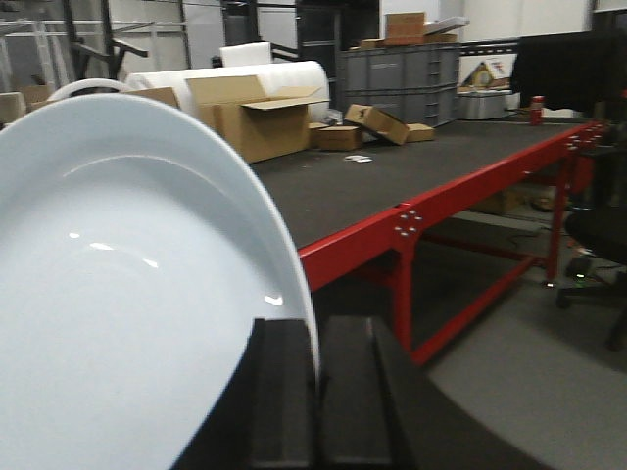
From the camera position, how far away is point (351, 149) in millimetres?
1427

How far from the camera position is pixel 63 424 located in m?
0.164

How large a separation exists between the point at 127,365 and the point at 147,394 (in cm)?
1.2

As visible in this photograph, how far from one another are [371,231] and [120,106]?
86.8cm

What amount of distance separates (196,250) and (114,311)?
0.118 feet

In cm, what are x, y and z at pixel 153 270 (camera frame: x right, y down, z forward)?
(-5.8, 1.9, 17.5)

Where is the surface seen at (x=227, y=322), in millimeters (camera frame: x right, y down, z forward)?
(-29, 35, 164)

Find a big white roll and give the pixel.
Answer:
[275, 77]

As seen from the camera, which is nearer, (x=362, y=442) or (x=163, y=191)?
(x=362, y=442)

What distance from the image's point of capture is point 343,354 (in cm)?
10.0

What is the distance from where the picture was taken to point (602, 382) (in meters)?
1.686

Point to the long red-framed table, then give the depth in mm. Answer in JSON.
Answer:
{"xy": [441, 201], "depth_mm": 1058}

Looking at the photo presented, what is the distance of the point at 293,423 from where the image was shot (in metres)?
0.079

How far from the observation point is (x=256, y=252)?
0.539 feet

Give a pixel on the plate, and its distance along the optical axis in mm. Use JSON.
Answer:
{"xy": [128, 295], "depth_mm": 174}

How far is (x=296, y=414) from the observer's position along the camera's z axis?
0.264ft

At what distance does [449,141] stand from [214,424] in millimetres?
1554

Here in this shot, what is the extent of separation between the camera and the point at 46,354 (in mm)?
172

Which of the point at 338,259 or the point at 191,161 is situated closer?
the point at 191,161

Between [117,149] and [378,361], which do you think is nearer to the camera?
[378,361]
